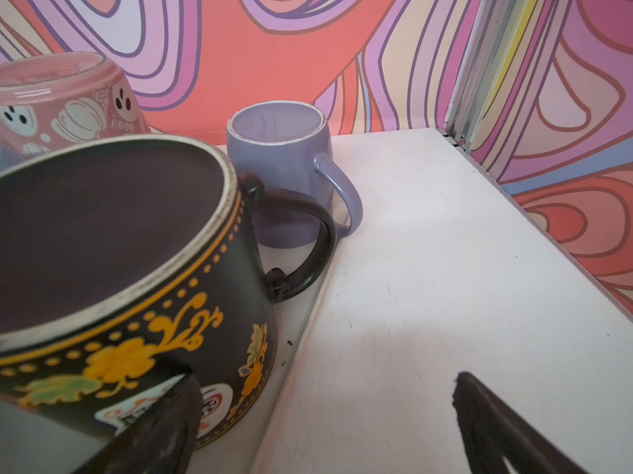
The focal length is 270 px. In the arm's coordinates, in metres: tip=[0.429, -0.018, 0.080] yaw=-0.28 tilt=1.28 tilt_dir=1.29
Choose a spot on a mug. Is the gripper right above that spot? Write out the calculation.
Mug: at (115, 285)
Going straight down, the gripper lands at: (321, 437)
Error right in the picture ≈ -0.052 m
Error up in the picture ≈ 0.009 m
Picture right, in the arm's axes = (cos(yaw), sin(yaw)) = (cos(-0.28), sin(-0.28)) = (0.961, -0.276)
Picture up, in the arm's axes = (-sin(yaw), cos(yaw)) = (0.276, 0.961)
Move = error right · picture right + error up · picture up = -0.052 · (0.961, -0.276) + 0.009 · (0.276, 0.961) = (-0.047, 0.023) m
Goal = tip + move = (0.429, -0.018) + (-0.047, 0.023) = (0.382, 0.005) m
Length of the move = √((-0.047)² + 0.023²) = 0.052 m
Lined up (within 0.02 m)? 0.052 ≥ 0.02, so no
